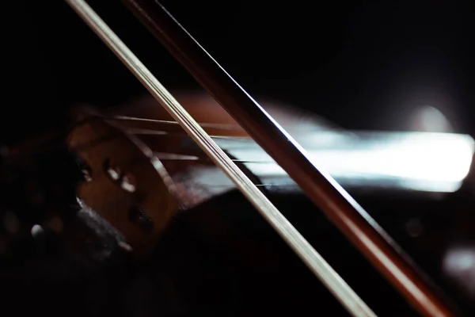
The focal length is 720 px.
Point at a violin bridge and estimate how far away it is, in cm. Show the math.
Location: (123, 181)
Endpoints: (82, 113), (157, 238)
Size in the image = √((157 - 82)² + (238 - 113)²) = 146 px
Actual size ≈ 3.9 cm
Depth = focal length × actual size / size in the image = 720 × 3.9 / 146 = 19.2 cm
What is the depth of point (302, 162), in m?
0.149
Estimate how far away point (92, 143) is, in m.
0.193
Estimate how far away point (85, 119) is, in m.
0.196
